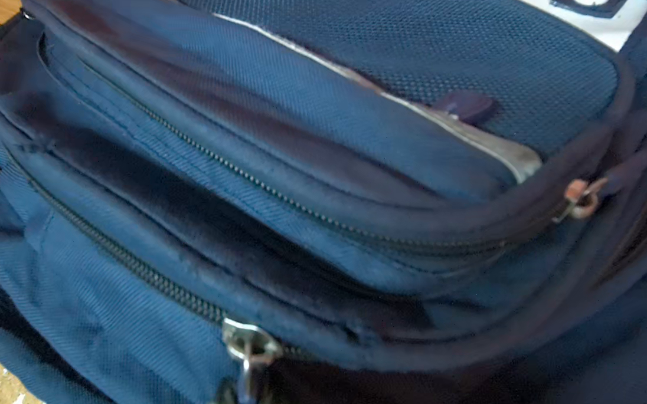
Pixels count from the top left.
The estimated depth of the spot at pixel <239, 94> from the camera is 11.7 cm.
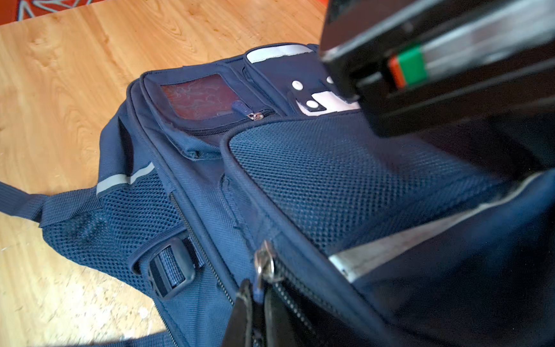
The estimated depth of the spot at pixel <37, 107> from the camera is 26.9 cm.
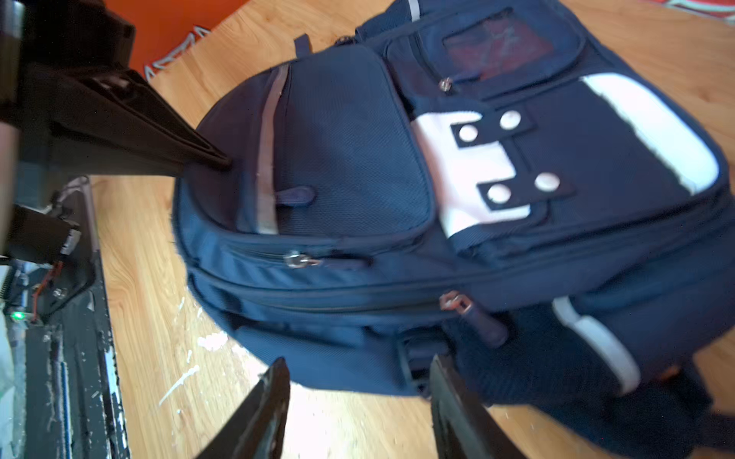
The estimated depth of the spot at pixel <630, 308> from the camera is 15.1 cm.
